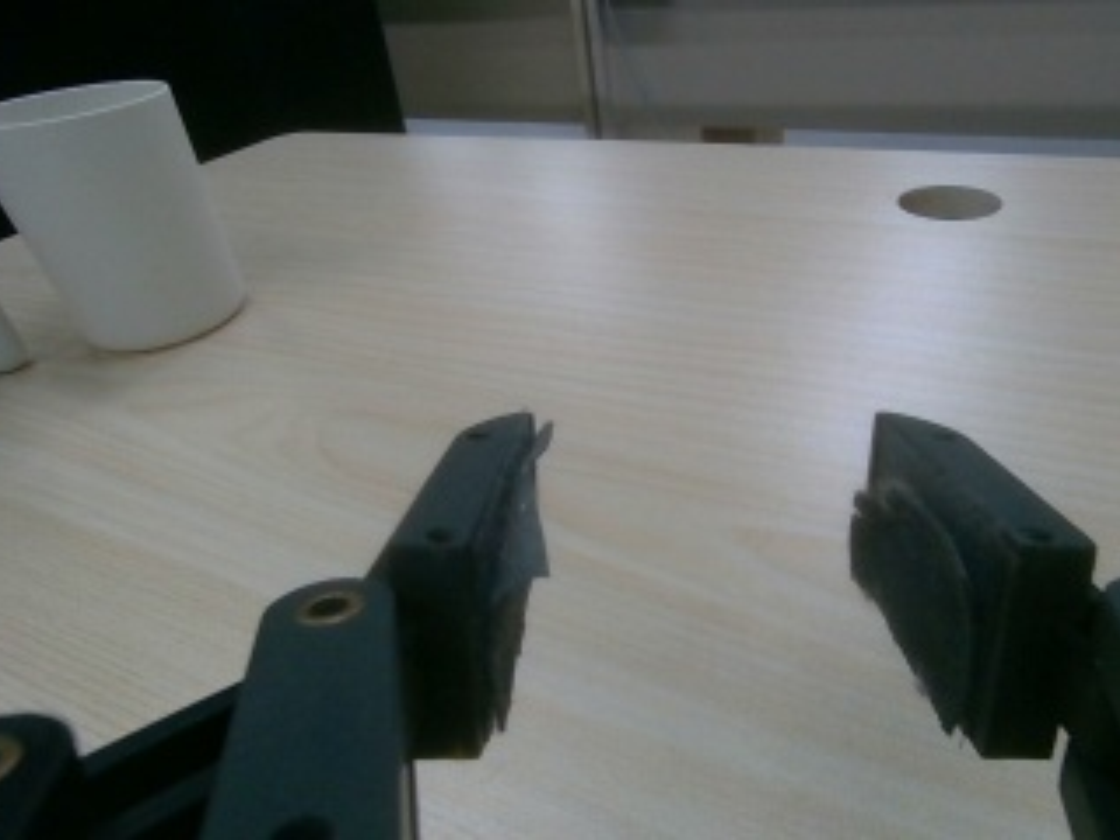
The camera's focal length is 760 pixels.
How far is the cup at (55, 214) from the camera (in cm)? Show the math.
Physical size ≈ 10.1 cm
Endpoints: (27, 95), (85, 336)
Apparent size = √((85 − 27)² + (336 − 95)²) = 248 px
Distance from the camera = focal length × physical size / apparent size = 760 × 10.1 / 248 = 31.0 cm
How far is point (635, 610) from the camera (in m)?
0.190
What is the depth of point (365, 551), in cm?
21.6
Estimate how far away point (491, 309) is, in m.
0.333
